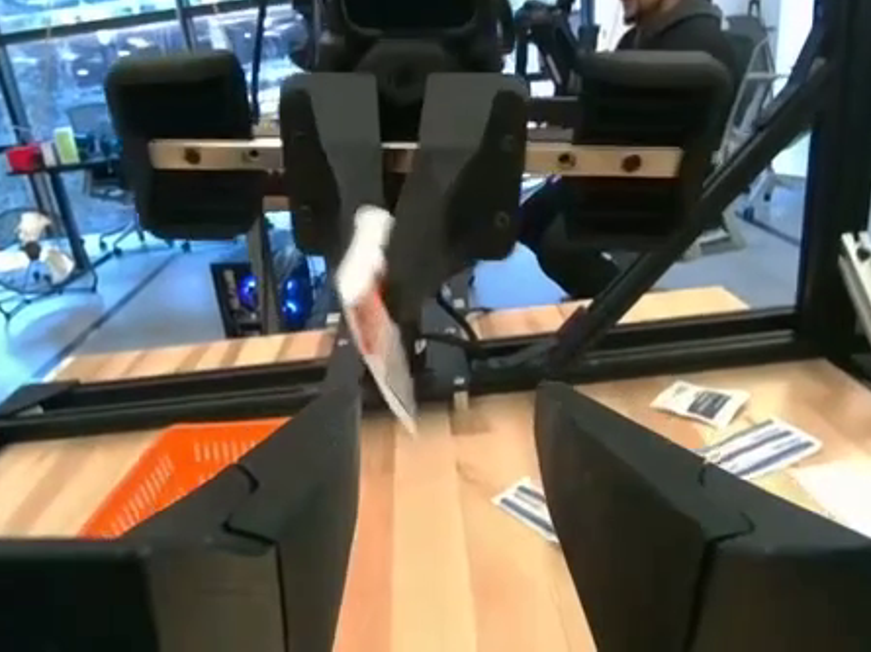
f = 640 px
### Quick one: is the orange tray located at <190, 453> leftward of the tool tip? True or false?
true

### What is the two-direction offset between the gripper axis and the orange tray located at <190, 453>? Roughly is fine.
16cm left, 20cm down

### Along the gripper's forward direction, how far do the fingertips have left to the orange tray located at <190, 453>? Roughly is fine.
30cm

